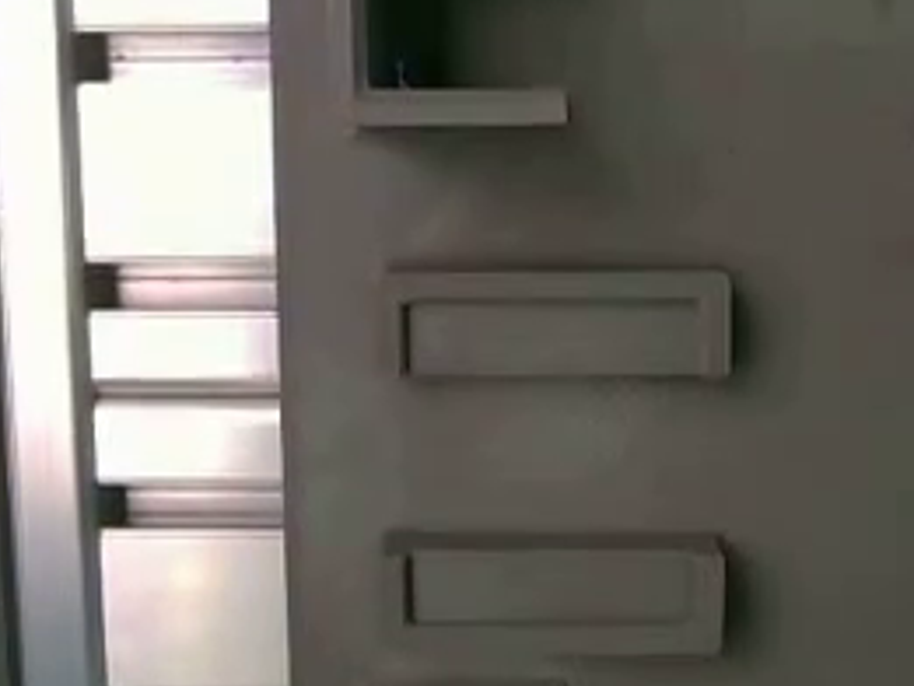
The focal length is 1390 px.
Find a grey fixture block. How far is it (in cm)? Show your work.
Pixel: (464, 323)
Opposite edges: (386, 323), (730, 323)
Apparent span = 730 - 386 = 344 px
Real span ≈ 5.6 cm
Depth = focal length * real span / apparent span = 1390 * 5.6 / 344 = 22.6 cm
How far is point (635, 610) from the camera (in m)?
0.235
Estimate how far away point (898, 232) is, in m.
0.234
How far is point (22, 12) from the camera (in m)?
0.236
